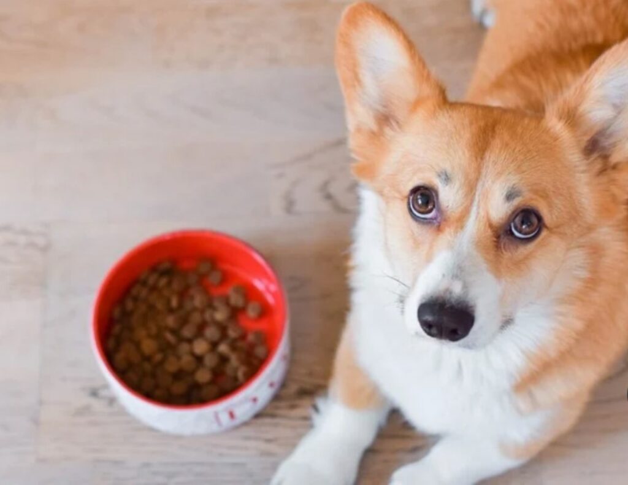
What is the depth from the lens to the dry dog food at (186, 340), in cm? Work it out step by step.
Opposite edges: (103, 341), (266, 341)
Physical span across the line of sight ≈ 11.5 cm
Span in the image = 266 − 103 = 163 px
Focal length ≈ 1680 px
Depth = focal length × physical span ÷ span in the image = 1680 × 11.5 ÷ 163 = 118.5 cm
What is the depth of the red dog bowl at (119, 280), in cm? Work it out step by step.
Opposite edges: (189, 229), (189, 435)
Physical span across the line of sight ≈ 14.4 cm
Span in the image = 435 − 229 = 206 px
Depth = focal length × physical span ÷ span in the image = 1680 × 14.4 ÷ 206 = 117.4 cm
